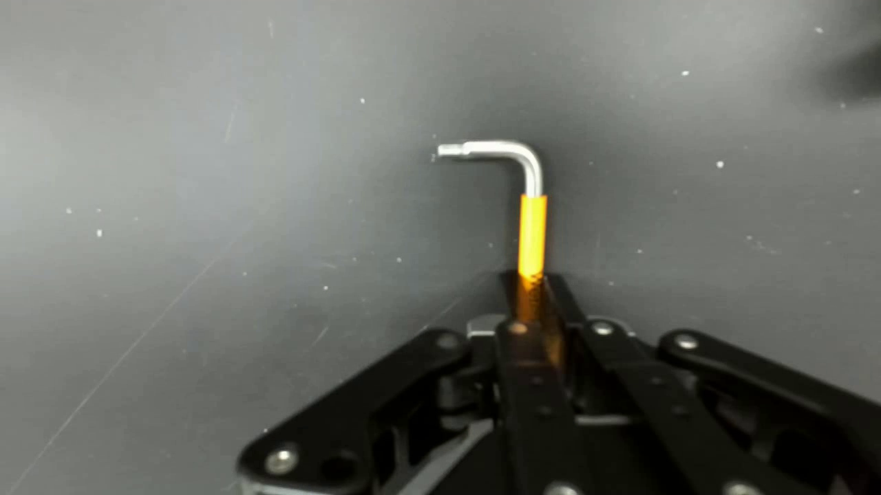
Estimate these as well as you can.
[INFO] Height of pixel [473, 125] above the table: 0.0 cm
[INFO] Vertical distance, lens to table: 17.0 cm
